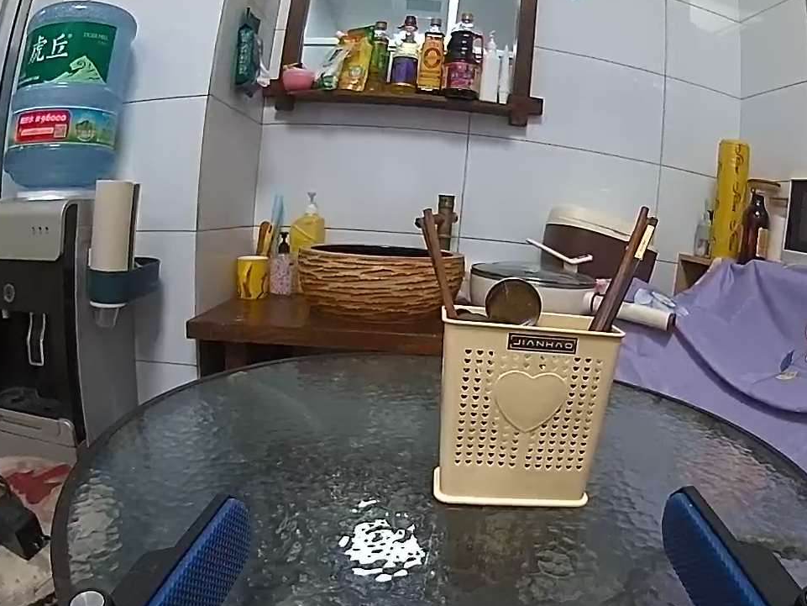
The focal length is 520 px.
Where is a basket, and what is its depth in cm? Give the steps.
Position in the image: (521, 392)
Opposite edges: (441, 405), (603, 414)
Apparent span = √((603 - 441)² + (414 - 405)²) = 162 px
True span ≈ 13.1 cm
Depth = focal length · true span / apparent span = 520 · 13.1 / 162 = 42.0 cm
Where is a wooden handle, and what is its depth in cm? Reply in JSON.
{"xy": [432, 237], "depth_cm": 42.8}
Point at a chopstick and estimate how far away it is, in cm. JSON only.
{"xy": [647, 222], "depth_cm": 42.3}
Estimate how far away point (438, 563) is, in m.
0.339
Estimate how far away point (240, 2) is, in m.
0.943
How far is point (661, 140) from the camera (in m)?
1.415
